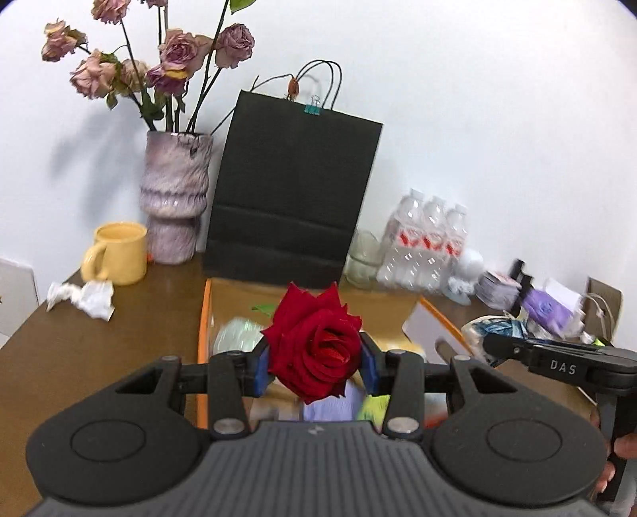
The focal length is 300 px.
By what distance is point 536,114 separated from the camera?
0.577 m

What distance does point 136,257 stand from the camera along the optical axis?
0.415 metres

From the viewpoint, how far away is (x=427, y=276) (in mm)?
691

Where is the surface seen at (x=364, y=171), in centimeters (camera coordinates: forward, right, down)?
(48.5, 8.2, -16.3)

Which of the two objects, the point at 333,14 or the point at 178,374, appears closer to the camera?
the point at 178,374

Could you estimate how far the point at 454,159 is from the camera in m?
0.613

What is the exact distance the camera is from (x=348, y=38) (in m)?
0.475

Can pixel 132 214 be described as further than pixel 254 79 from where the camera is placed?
Yes

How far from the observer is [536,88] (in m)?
0.545

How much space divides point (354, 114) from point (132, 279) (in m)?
0.519

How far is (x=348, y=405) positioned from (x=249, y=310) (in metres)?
0.180

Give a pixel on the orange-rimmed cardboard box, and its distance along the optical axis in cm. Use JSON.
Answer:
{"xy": [203, 330], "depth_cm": 26.4}

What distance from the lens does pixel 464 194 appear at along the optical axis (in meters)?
0.651

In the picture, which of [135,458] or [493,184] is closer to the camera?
[135,458]

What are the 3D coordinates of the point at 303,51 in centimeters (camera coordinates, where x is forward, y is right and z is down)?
(47.8, -2.5, -43.0)

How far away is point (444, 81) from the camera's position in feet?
1.744

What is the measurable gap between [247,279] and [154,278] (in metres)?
0.170

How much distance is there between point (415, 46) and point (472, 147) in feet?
0.907
